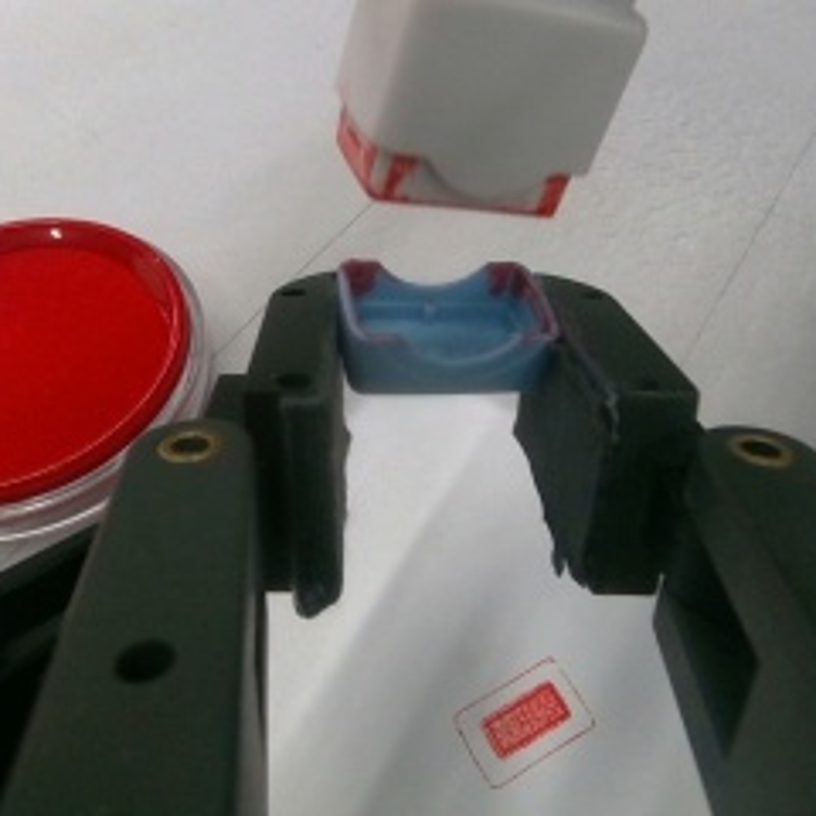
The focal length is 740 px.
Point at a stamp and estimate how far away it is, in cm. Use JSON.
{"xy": [525, 719], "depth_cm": 13.0}
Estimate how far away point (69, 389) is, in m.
0.154
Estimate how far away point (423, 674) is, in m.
0.134
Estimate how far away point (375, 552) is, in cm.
14.7
